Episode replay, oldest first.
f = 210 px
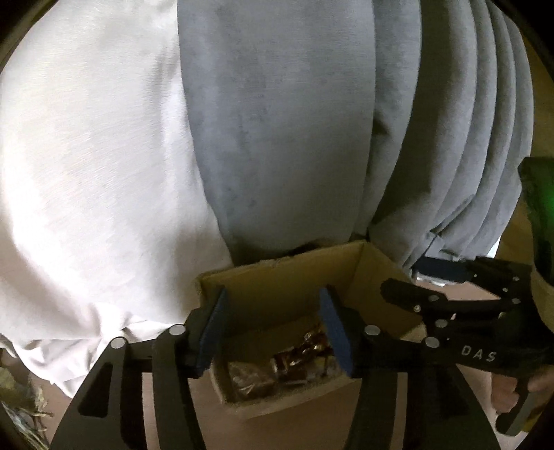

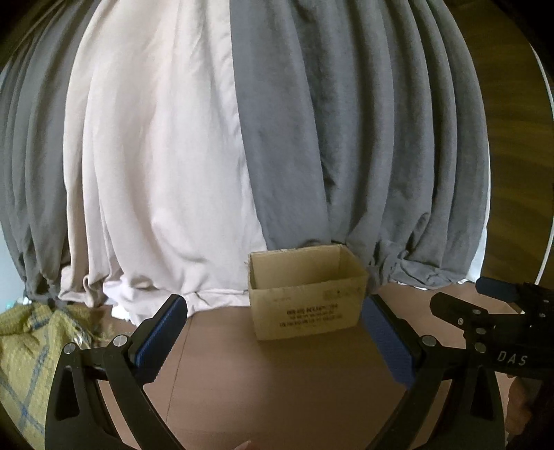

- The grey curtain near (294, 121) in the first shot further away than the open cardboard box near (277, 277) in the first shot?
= no
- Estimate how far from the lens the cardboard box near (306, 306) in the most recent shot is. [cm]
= 39.0
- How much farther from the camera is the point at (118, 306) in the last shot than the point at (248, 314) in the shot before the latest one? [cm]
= 17.8
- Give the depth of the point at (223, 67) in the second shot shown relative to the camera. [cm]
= 34.3
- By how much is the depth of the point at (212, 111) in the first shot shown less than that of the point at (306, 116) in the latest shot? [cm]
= 19.1
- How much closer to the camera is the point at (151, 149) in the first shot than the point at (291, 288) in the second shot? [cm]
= 24.8
